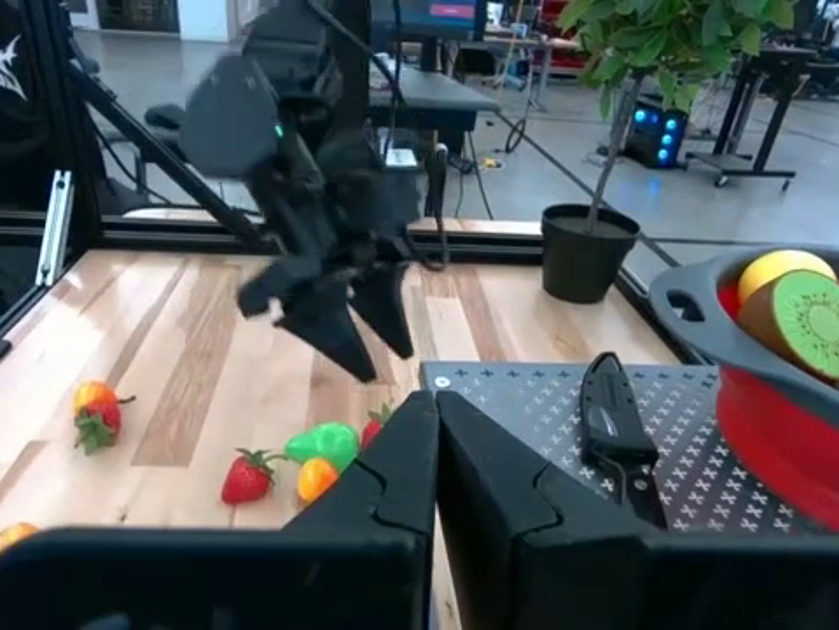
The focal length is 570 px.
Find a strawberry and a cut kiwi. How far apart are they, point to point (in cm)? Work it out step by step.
Strawberry: pixel (247, 483), depth: about 40.7 cm
Cut kiwi: pixel (803, 315), depth: about 23.7 cm
Offset in the image plane: about 29.8 cm
Depth offset = 40.7 - 23.7 = 17.0 cm
Distance = sqrt(offset in the image plane^2 + depth offset^2) = sqrt(29.8^2 + 17.0^2) = 34.3 cm
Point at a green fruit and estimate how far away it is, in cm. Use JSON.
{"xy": [329, 443], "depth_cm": 45.0}
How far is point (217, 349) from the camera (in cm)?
58.6
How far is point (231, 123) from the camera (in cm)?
34.4
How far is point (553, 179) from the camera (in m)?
4.127
